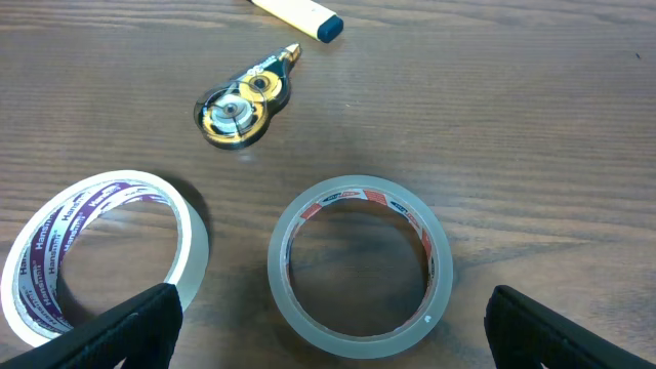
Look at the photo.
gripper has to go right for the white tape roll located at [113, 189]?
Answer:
No
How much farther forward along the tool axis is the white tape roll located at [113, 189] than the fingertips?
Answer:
About 9.6 cm along the axis.
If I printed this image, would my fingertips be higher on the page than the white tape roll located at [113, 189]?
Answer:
No.
